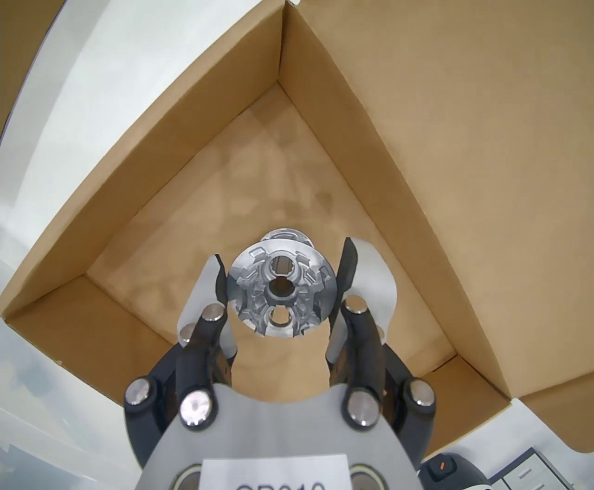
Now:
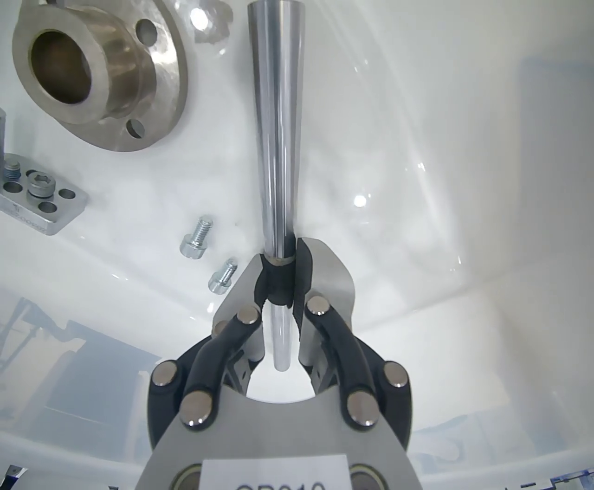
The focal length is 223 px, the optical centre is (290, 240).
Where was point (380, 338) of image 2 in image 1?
hidden
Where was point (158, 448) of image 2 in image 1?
on the gripper
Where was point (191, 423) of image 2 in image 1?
on the gripper
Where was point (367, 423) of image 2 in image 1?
on the gripper
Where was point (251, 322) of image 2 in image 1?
on the gripper
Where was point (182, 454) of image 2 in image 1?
on the gripper
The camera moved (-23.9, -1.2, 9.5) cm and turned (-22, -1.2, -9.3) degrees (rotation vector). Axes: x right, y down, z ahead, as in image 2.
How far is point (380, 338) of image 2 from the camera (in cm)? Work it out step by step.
Match in image 1: hidden, so can't triangulate
Depth ≈ 18.9 cm
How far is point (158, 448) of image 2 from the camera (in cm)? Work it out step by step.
Match in image 1: it moves with the camera, so can't triangulate
Depth ≈ 4.9 cm
